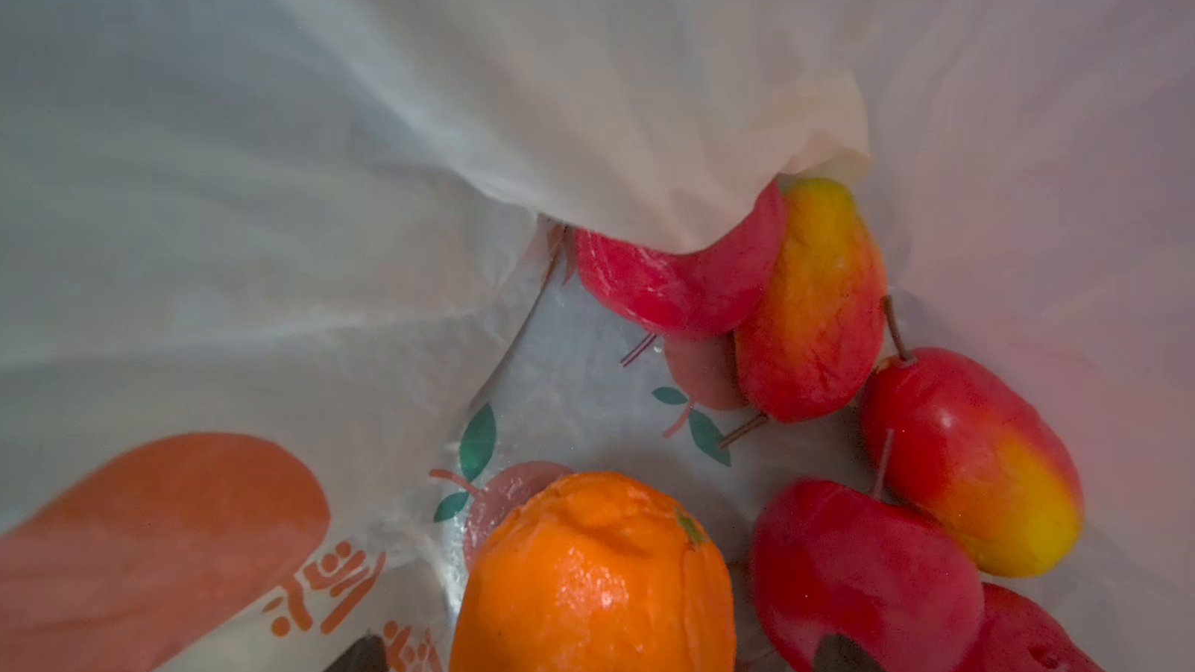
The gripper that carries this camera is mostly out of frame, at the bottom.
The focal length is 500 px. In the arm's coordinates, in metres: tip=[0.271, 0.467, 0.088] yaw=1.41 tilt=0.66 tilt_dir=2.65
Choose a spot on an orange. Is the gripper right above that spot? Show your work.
Orange: at (592, 635)
Going straight down, the gripper lands at: (594, 646)
Error right in the picture ≈ 0.000 m
Error up in the picture ≈ 0.002 m
Picture right, in the arm's axes = (cos(yaw), sin(yaw)) = (cos(1.41), sin(1.41)) = (0.160, 0.987)
Picture up, in the arm's axes = (-sin(yaw), cos(yaw)) = (-0.987, 0.160)
Move = error right · picture right + error up · picture up = 0.000 · (0.160, 0.987) + 0.002 · (-0.987, 0.160) = (-0.002, 0.000) m
Target = tip + move = (0.271, 0.467) + (-0.002, 0.000) = (0.269, 0.467) m
Length of the move = √((-0.002)² + 0.000²) = 0.002 m
Lined up (within 0.02 m)? 0.002 < 0.02, so yes
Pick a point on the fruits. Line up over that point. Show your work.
Fruits: at (865, 579)
Going straight down, the gripper lands at: (594, 646)
Error right in the picture ≈ 0.076 m
Error up in the picture ≈ 0.005 m
Picture right, in the arm's axes = (cos(yaw), sin(yaw)) = (cos(1.41), sin(1.41)) = (0.160, 0.987)
Picture up, in the arm's axes = (-sin(yaw), cos(yaw)) = (-0.987, 0.160)
Move = error right · picture right + error up · picture up = 0.076 · (0.160, 0.987) + 0.005 · (-0.987, 0.160) = (0.007, 0.076) m
Target = tip + move = (0.271, 0.467) + (0.007, 0.076) = (0.278, 0.543) m
Length of the move = √(0.007² + 0.076²) = 0.076 m
Lined up already (within 0.02 m)? 0.076 ≥ 0.02, so no
